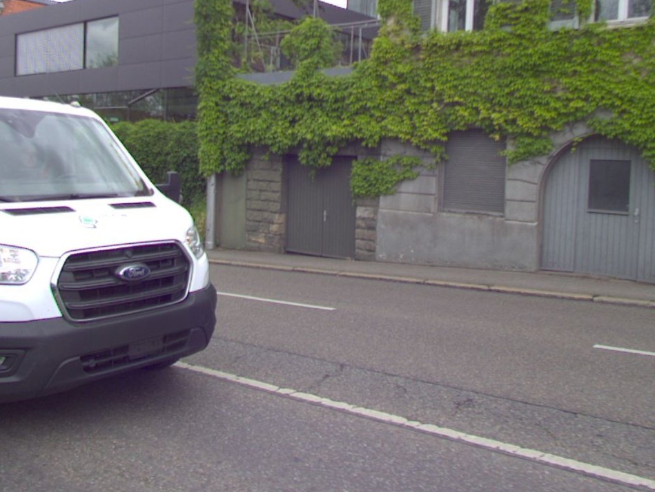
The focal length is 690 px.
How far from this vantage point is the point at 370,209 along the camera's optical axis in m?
13.4

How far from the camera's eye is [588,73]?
10.7 m

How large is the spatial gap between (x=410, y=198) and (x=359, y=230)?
127 cm

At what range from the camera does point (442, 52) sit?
12.2m

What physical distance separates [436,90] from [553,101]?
2.10 metres

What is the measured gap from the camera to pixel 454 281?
35.8 feet

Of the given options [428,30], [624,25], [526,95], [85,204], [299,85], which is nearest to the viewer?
[85,204]

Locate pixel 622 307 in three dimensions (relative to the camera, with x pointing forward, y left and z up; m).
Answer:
(8.97, -3.67, -0.72)

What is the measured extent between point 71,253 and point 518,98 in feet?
27.8

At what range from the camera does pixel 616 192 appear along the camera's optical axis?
10959mm

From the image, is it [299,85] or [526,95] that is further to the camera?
[299,85]

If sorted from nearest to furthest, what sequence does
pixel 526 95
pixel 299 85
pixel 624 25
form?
pixel 624 25 < pixel 526 95 < pixel 299 85

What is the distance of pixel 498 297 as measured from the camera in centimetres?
977

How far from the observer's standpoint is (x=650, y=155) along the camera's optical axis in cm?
1034

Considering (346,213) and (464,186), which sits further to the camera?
(346,213)

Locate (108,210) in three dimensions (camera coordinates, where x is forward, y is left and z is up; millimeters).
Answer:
(5437, 1766, 276)

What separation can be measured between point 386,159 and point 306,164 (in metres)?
1.88

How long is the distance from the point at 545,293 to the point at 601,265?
1.75m

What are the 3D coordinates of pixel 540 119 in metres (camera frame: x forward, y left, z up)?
(11.21, -3.43, 1.98)

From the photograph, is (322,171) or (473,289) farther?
(322,171)

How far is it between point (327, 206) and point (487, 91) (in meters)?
4.22

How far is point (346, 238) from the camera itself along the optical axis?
14153 mm

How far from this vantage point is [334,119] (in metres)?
13.5
